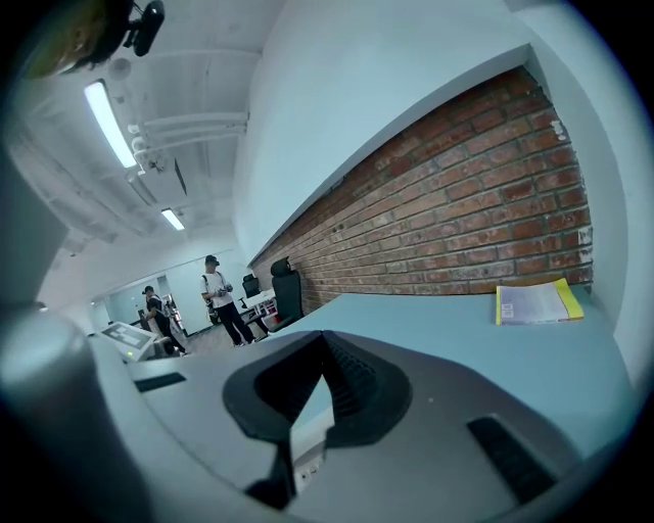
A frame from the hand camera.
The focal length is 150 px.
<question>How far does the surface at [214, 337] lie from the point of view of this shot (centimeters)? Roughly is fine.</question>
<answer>294 centimeters</answer>
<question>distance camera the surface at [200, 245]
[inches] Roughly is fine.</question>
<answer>150 inches</answer>
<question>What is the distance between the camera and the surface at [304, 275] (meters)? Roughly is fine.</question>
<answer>1.57 meters</answer>
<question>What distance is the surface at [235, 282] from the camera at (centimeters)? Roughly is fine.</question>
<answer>416 centimeters</answer>
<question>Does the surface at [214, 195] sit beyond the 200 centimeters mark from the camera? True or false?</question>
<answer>true</answer>
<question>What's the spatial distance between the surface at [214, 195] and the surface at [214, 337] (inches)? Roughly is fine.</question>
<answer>132 inches</answer>
